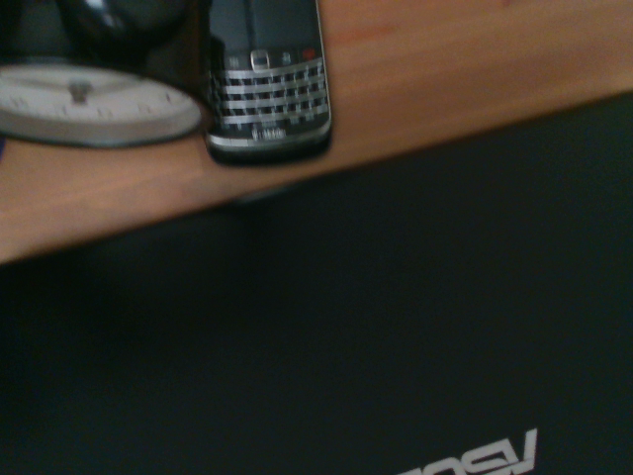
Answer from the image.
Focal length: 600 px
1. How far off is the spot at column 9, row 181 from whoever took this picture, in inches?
11 inches.
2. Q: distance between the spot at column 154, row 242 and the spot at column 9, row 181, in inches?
3 inches.
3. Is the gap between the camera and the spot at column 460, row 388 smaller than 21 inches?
Yes.
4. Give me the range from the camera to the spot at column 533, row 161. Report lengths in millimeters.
300 millimeters.
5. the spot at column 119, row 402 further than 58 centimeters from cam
No.
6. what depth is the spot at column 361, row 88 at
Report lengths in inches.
11 inches.
